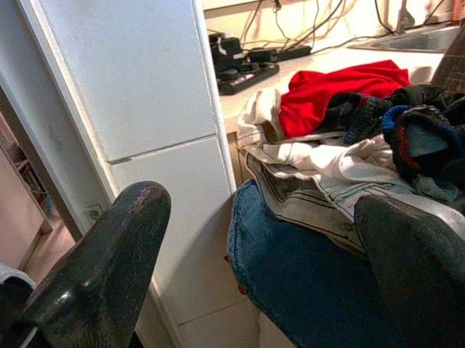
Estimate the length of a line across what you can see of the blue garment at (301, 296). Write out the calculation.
Actual size ~ 9.0 cm
Edges: (280, 327), (337, 247)
Apparent size = sqrt((337 - 280)**2 + (327 - 247)**2) = 98 px
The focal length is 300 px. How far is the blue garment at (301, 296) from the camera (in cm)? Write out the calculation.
Distance from the camera = focal length * actual size / apparent size = 300 * 9.0 / 98 = 27.6 cm
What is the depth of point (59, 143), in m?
0.26
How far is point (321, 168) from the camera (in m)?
0.27
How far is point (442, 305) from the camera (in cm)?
6.1
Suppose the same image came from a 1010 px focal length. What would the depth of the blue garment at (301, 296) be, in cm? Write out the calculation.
Distance from the camera = focal length * actual size / apparent size = 1010 * 9.0 / 98 = 92.8 cm
